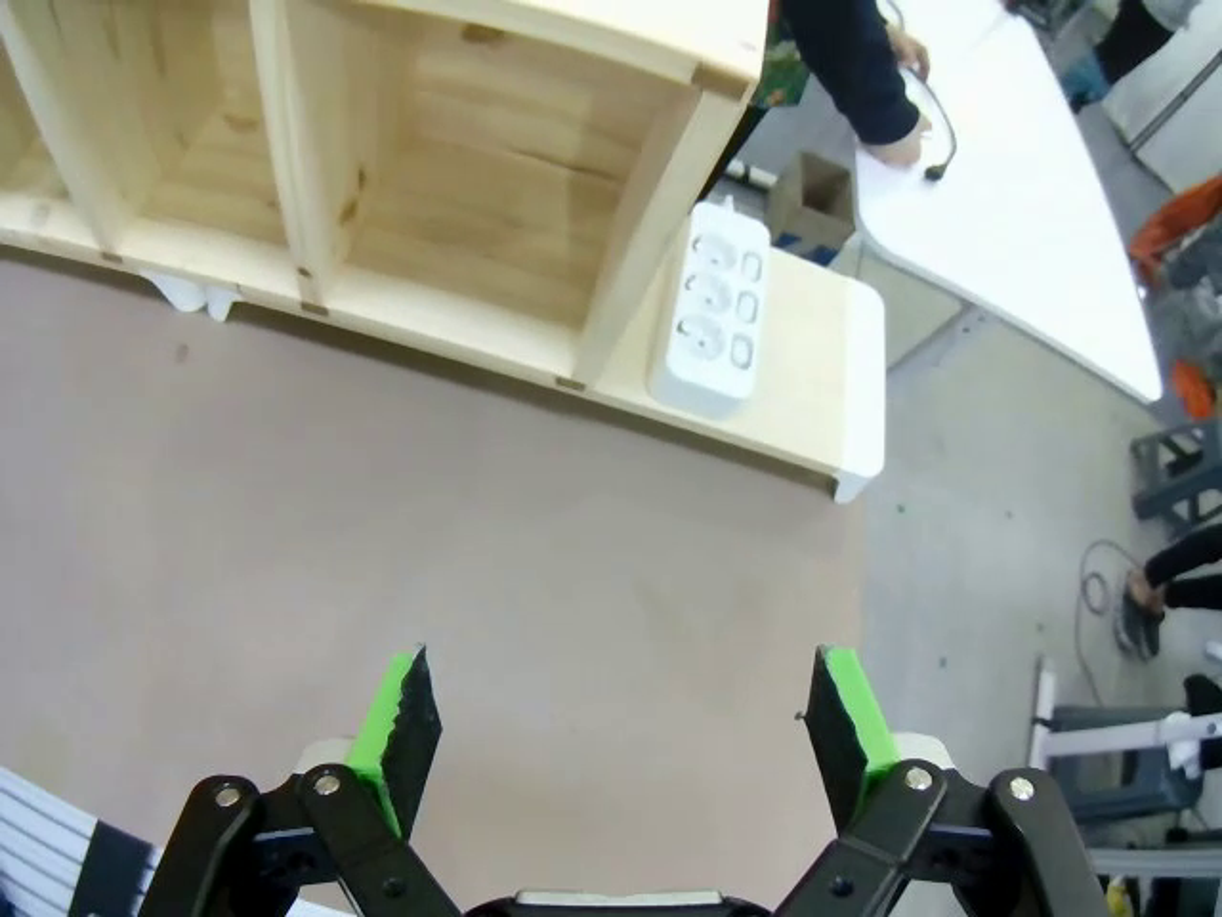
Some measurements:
Q1. Judging by the image, how wide do you think the white power strip is (cm)?
A1. Maybe 7.1 cm.

Q2. Can you estimate how far the white side table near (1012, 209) is from the white power strip near (718, 316) (cm)?
A2. Roughly 69.6 cm.

Q3. I'm trying to tell which is farther from the camera, the white side table or the white power strip.
A3. Farther: the white side table

